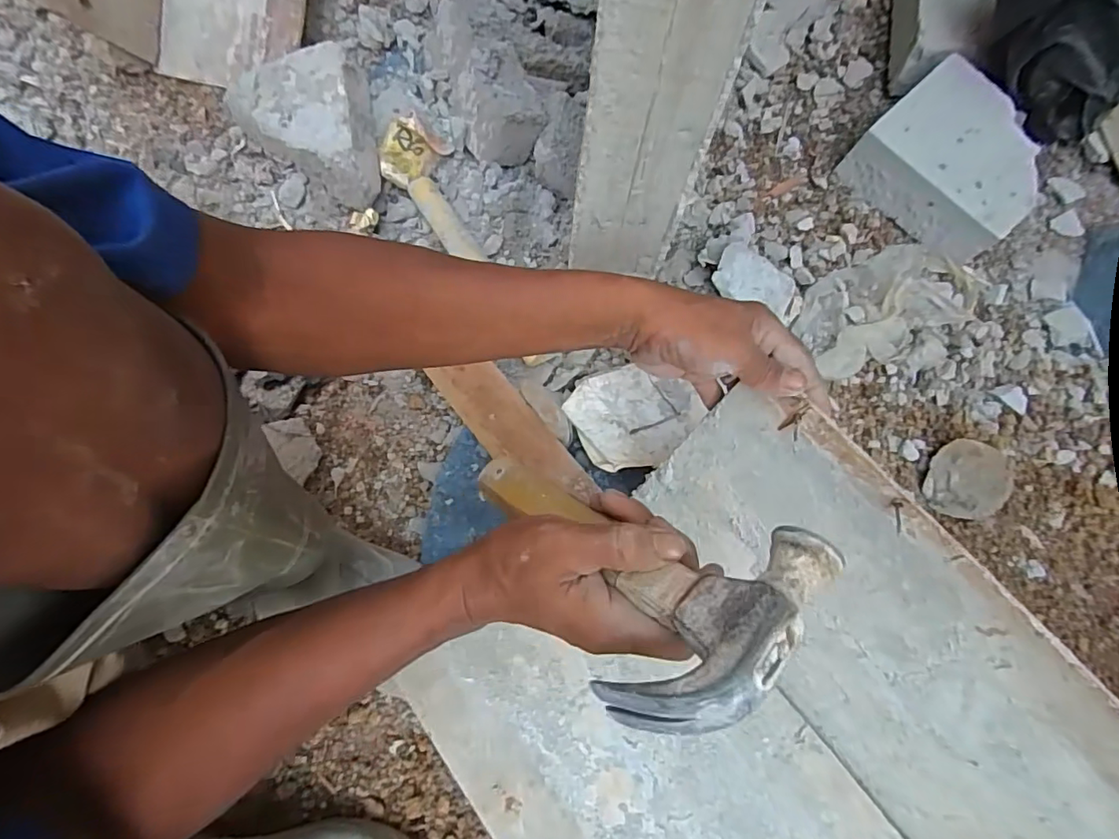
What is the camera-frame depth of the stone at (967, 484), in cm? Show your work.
Edge pixels: (921, 483), (1013, 482)
Actual size across the view ≈ 10.4 cm
Size in the image = √((1013 − 921)² + (483 − 482)²) = 92 px
Focal length ≈ 540 px
Distance = focal length × actual size / size in the image = 540 × 10.4 / 92 = 61.0 cm
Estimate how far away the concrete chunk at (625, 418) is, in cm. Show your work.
Edge pixels: (562, 410), (708, 410)
Actual size across the view ≈ 16.0 cm
Size in the image = 708 − 562 = 146 px
Distance = focal length × actual size / size in the image = 540 × 16.0 / 146 = 59.2 cm
